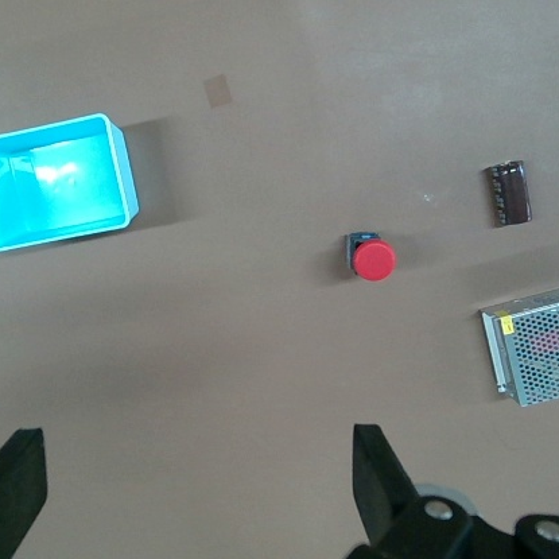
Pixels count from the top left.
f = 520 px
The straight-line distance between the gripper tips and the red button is thirty-five centimetres.
